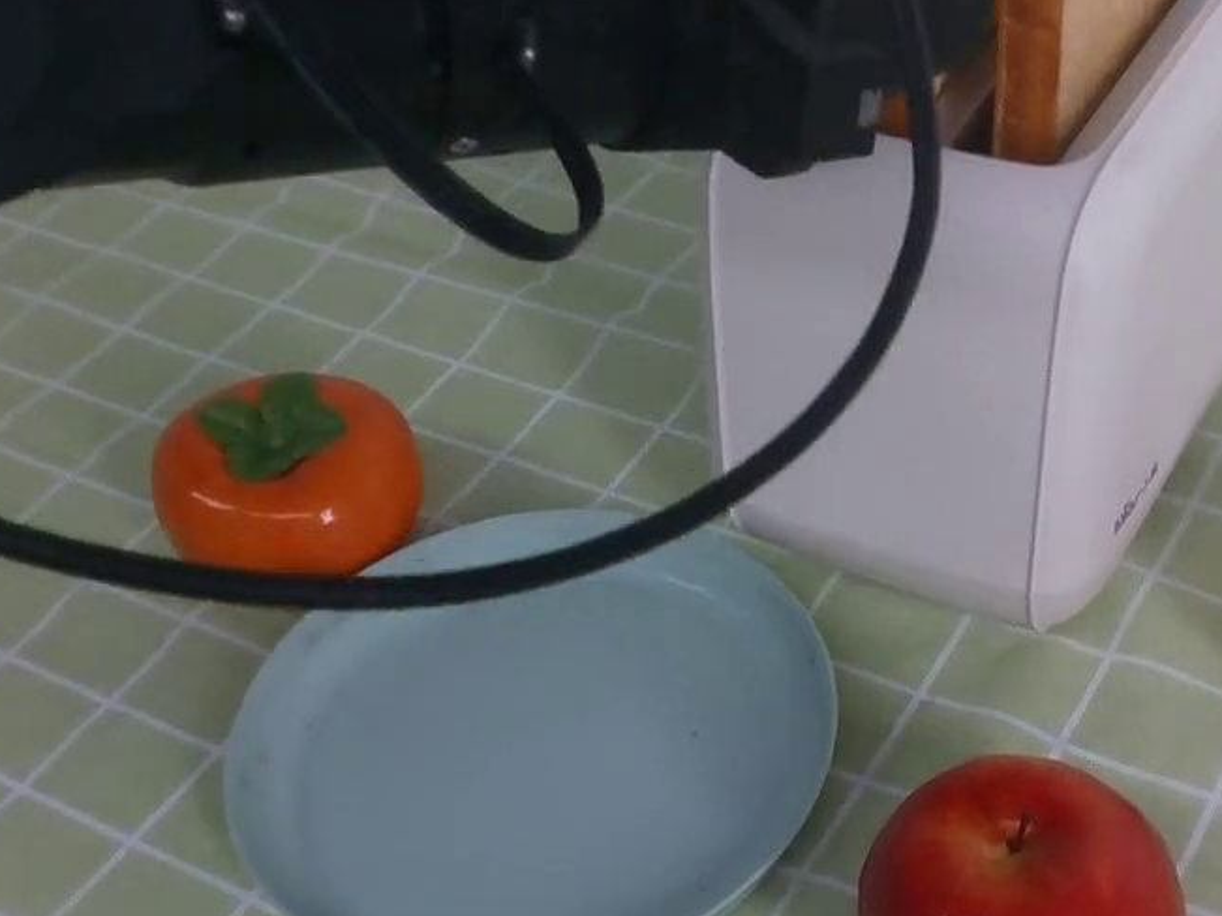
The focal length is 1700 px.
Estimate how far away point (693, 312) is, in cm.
68.1
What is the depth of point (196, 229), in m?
0.769
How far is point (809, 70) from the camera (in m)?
0.334
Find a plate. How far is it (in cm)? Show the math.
Location: (532, 763)
Edge pixels: (234, 843), (836, 715)
Apparent size = √((836 − 234)² + (843 − 715)²) = 615 px
True size ≈ 18.4 cm
Distance = focal length × true size ÷ apparent size = 1700 × 18.4 ÷ 615 = 50.9 cm
